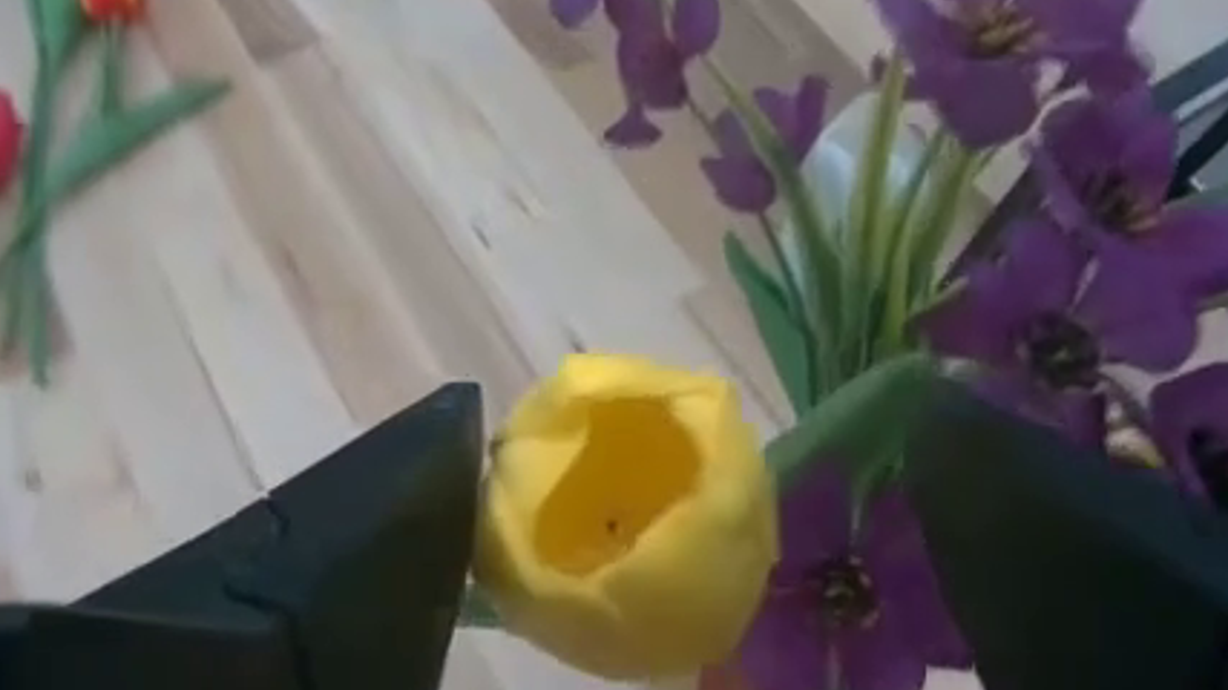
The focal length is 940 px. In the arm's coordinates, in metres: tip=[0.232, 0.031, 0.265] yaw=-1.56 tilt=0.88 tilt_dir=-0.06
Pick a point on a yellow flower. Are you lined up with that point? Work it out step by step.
Yellow flower: pixel (622, 510)
Going straight down, the gripper lands at: (696, 412)
Error right in the picture: about -0.008 m
Error up in the picture: about -0.012 m
Picture right, in the arm's axes = (cos(yaw), sin(yaw)) = (cos(-1.56), sin(-1.56)) = (0.011, -1.000)
Picture up, in the arm's axes = (-sin(yaw), cos(yaw)) = (1.000, 0.011)
Move = error right * picture right + error up * picture up = -0.008 * (0.011, -1.000) + (-0.012) * (1.000, 0.011) = (-0.012, 0.008) m
Target = tip + move = (0.232, 0.031) + (-0.012, 0.008) = (0.220, 0.039) m
Distance to move = sqrt((-0.012)^2 + 0.008^2) = 0.014 m
Lined up (within 0.02 m)? 0.014 < 0.02, so yes
